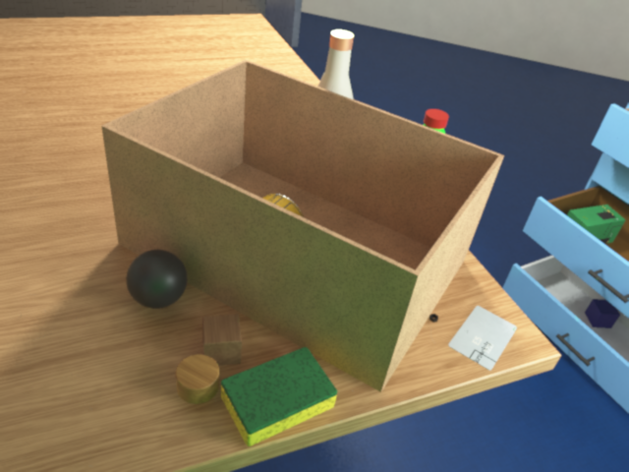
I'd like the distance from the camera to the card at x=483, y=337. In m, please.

Approx. 0.663 meters

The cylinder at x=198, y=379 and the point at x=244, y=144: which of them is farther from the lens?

The point at x=244, y=144

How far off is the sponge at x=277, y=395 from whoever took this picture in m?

Approx. 0.539 meters

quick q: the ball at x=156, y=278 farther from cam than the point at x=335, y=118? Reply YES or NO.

NO

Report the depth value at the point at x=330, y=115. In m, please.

Approx. 0.757 meters

